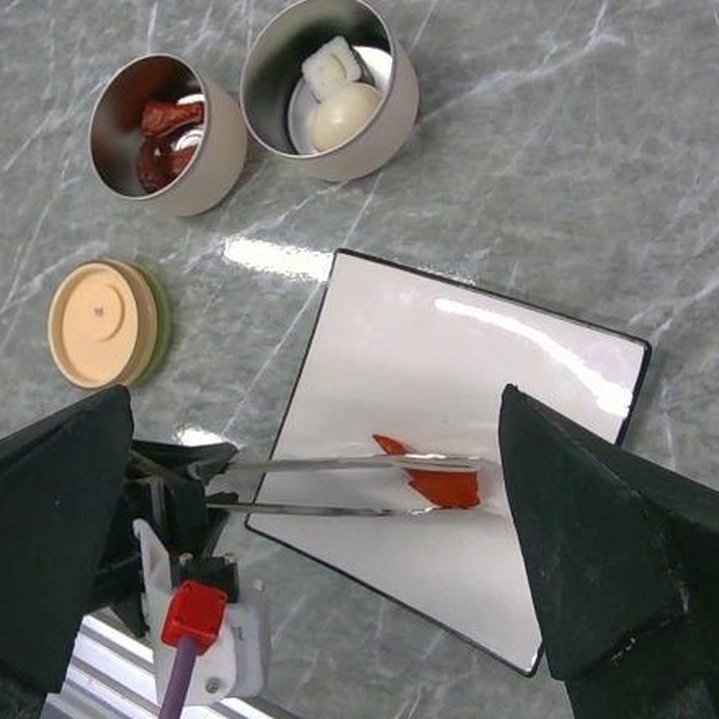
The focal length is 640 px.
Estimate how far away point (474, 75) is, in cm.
45.2
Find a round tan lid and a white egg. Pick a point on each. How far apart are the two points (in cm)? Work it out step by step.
Round tan lid: at (95, 314), depth: about 54.1 cm
White egg: at (342, 115), depth: about 44.4 cm
Offset across the image: about 24.8 cm
Depth offset = 54.1 - 44.4 = 9.7 cm
Total distance = sqrt(offset across the image^2 + depth offset^2) = sqrt(24.8^2 + 9.7^2) = 26.6 cm
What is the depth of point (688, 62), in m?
0.396
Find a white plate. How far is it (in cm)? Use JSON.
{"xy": [414, 352], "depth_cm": 43.7}
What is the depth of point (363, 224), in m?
0.477
